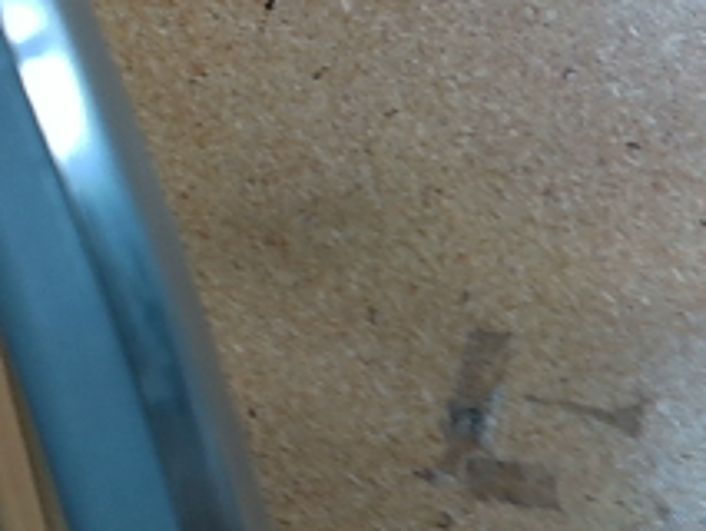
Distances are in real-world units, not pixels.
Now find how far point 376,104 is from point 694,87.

76 millimetres.

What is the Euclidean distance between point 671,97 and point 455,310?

73 millimetres.

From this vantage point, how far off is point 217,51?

263 millimetres.

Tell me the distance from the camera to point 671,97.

234 millimetres.

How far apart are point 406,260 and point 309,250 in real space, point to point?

26 millimetres.

